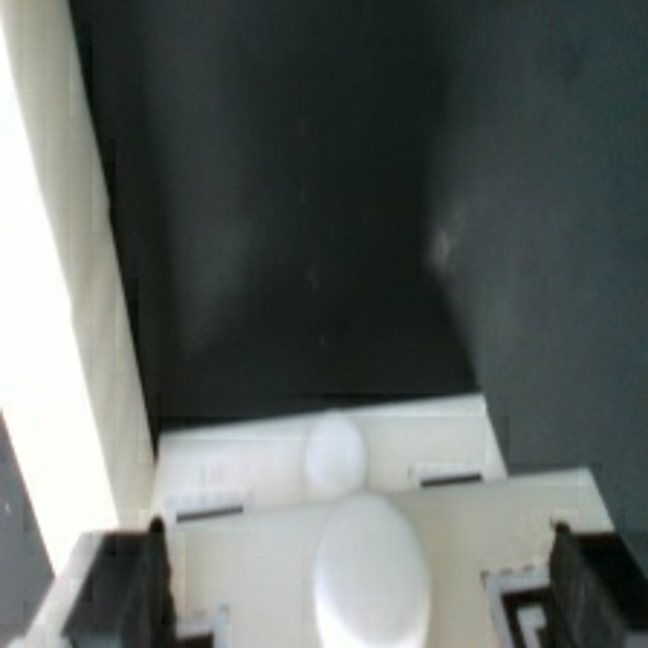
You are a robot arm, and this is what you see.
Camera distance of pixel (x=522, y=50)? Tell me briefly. I'd say 12.4 cm.
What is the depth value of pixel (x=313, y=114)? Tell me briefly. Pixel (x=313, y=114) sits about 12.4 cm away.
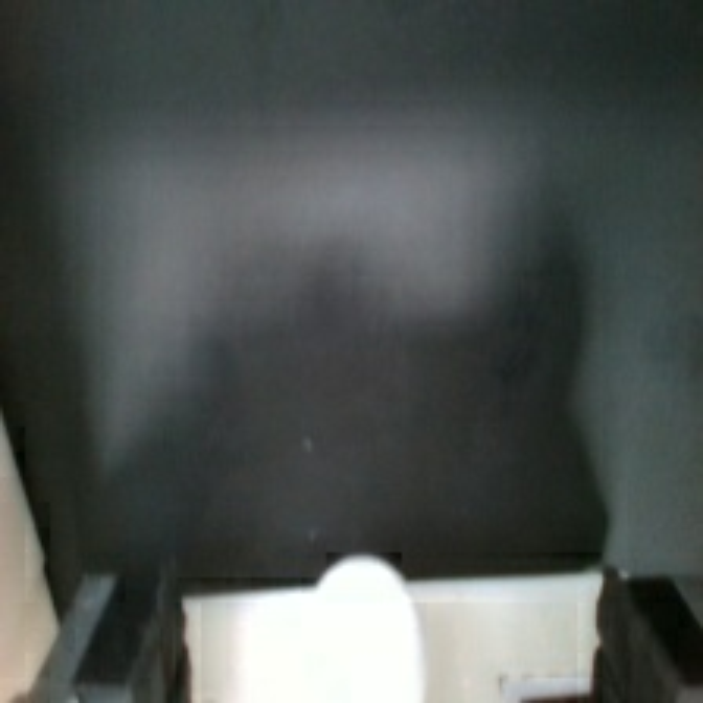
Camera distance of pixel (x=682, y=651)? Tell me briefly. I'd say 7.2 cm.
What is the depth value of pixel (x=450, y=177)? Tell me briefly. Pixel (x=450, y=177) sits about 8.0 cm away.
